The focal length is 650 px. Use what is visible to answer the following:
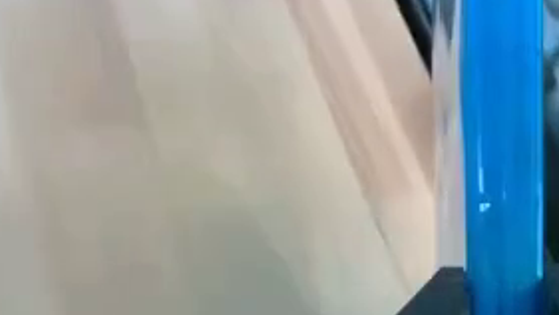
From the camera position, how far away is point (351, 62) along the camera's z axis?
363 mm

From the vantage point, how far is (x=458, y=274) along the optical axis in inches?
3.71

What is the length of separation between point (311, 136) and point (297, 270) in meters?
0.073

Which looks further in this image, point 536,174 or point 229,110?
point 229,110

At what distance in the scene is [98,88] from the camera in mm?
269

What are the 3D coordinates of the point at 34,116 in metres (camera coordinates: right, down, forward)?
(-0.083, -0.014, 0.250)

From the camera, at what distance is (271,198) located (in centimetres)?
28.6

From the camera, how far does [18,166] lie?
23.7 centimetres

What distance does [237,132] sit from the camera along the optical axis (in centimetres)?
29.4

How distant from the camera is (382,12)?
40.6 centimetres

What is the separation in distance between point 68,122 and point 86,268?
5.6cm

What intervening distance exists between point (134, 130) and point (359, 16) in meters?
0.175

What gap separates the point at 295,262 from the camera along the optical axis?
275mm

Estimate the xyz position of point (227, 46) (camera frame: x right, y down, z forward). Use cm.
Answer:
(-2.2, -5.2, 31.8)

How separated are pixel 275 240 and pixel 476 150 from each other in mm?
191

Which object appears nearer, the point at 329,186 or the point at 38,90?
the point at 38,90

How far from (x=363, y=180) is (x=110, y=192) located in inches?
4.88

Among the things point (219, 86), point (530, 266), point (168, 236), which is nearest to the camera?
point (530, 266)

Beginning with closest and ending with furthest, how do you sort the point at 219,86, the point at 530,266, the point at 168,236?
1. the point at 530,266
2. the point at 168,236
3. the point at 219,86

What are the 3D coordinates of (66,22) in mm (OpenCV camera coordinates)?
(-81, -52, 277)

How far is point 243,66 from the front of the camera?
318 millimetres

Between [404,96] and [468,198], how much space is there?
0.292m
